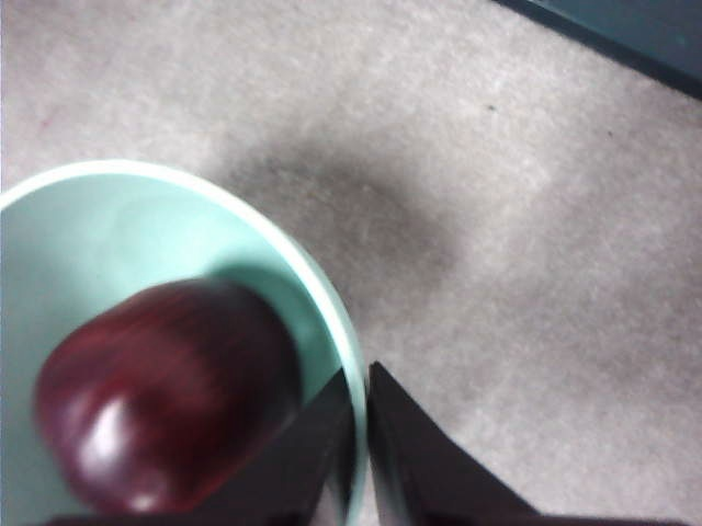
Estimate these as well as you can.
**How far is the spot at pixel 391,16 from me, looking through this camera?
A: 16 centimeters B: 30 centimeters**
A

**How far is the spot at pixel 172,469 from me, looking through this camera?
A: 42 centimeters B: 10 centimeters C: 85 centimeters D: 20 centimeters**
B

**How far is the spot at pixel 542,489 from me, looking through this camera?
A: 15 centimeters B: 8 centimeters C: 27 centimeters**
A

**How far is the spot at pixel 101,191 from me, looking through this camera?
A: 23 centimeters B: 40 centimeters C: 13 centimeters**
C

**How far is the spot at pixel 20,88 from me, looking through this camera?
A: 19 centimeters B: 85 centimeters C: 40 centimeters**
A

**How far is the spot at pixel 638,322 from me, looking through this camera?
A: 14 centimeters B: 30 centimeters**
A

